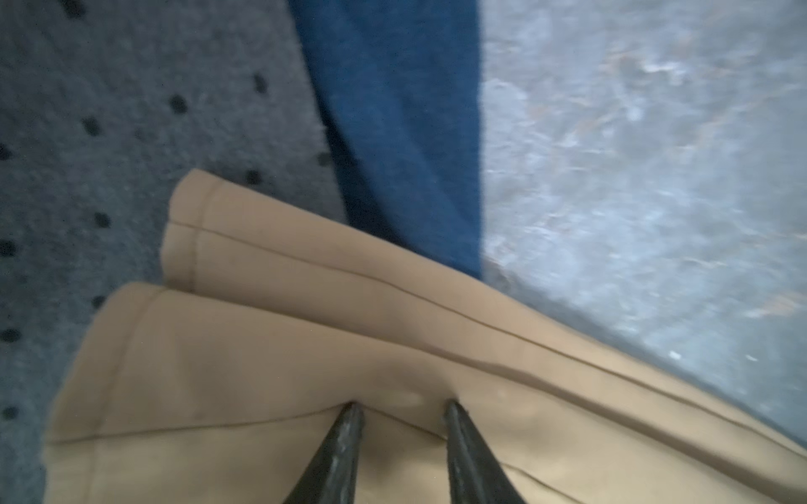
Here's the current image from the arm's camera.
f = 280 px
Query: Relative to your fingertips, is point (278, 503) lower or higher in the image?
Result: lower
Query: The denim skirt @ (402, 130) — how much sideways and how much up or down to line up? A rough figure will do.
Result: right 0 centimetres, up 8 centimetres
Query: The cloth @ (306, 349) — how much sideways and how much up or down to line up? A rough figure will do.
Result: left 3 centimetres, up 2 centimetres
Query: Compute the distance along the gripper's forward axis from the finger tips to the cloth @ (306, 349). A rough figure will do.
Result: approx. 1 centimetre
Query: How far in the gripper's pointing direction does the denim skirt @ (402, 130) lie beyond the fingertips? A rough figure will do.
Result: approx. 4 centimetres
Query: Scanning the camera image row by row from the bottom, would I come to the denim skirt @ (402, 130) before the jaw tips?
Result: no
